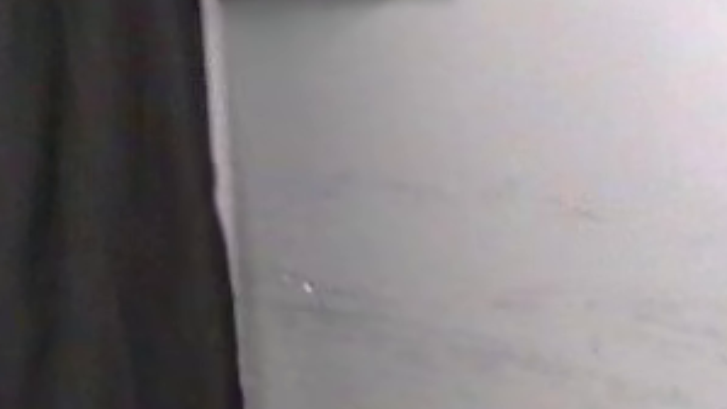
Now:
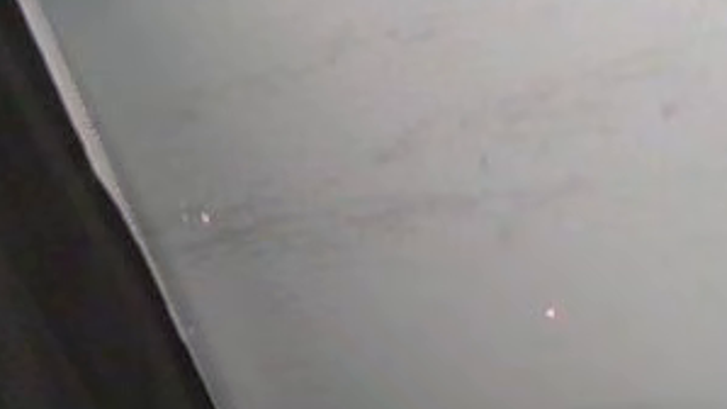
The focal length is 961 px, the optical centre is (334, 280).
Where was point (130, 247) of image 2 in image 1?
[225, 287]
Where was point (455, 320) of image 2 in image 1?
out of view
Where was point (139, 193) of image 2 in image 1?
[251, 241]
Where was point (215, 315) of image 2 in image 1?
[280, 376]
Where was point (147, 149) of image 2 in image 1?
[274, 206]
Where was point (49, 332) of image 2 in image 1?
[123, 339]
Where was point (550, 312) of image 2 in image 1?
out of view
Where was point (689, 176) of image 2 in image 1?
out of view
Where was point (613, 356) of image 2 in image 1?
out of view
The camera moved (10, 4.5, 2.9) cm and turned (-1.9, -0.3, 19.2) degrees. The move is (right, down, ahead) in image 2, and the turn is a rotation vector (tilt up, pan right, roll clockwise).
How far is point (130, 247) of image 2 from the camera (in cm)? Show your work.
Same point in image 1: (225, 287)
Lens distortion: small
Corrected for the turn = (225, 287) rotated by (1.9, 0.3, -19.2) degrees = (233, 290)
Shift in x = 233 - 130 = 103 px
Pixels from centre = 233 - 334 = -101 px
Depth = (focal length × move right - pixels from centre × move ahead) / shift = (961 × 10 - (-101) × 2.9) / 103 = (9610 - (-292.9)) / 103 = 9902.9 / 103 = 96.1 cm
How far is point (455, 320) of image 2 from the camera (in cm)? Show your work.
Same point in image 1: out of view, so can't triangulate
Depth ≈ 81.9 cm
